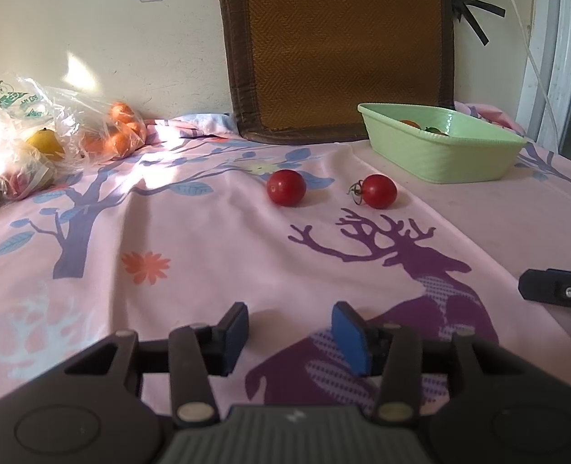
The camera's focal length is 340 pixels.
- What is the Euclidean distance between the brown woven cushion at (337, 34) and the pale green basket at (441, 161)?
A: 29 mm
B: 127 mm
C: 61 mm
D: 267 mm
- D: 267 mm
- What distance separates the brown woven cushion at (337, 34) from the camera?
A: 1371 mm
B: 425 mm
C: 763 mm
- B: 425 mm
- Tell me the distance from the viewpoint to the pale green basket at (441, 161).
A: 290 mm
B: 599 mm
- A: 290 mm
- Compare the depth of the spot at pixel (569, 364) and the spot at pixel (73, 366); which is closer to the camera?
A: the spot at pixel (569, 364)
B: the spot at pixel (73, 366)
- B: the spot at pixel (73, 366)
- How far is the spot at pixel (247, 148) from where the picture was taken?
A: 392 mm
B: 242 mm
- A: 392 mm
